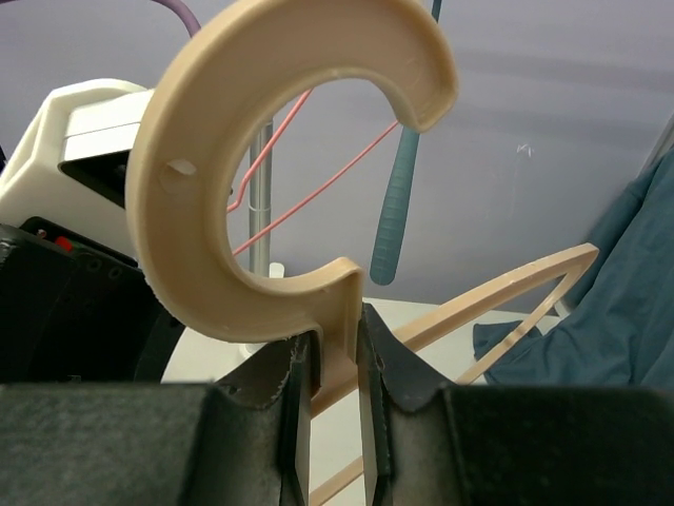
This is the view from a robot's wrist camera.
Input: nearer the camera? the spot at pixel (x=80, y=33) or the spot at pixel (x=297, y=54)
Output: the spot at pixel (x=297, y=54)
Input: From the camera's point of view, which is nearer: the spot at pixel (x=587, y=404) or the spot at pixel (x=529, y=97)?
Output: the spot at pixel (x=587, y=404)
Input: How far away from the viewer does the spot at pixel (x=334, y=436) sit? Roughly is fine.
Output: approx. 512 millimeters
Input: What's nearer the camera in this picture, the spot at pixel (x=355, y=84) or the spot at pixel (x=154, y=114)?
Output: the spot at pixel (x=154, y=114)
Input: Say how far the spot at pixel (x=529, y=97) is from the spot at pixel (x=297, y=54). Roughly is fine.
Output: approx. 564 millimeters
Input: Could you tell me how far apart the spot at pixel (x=154, y=114) and the spot at pixel (x=587, y=404) really are? Roughly is fine.
Output: approx. 65 millimeters
Input: Distance, the spot at pixel (x=334, y=436) to the spot at pixel (x=355, y=84)? Roughly is fine.
Output: approx. 453 millimeters
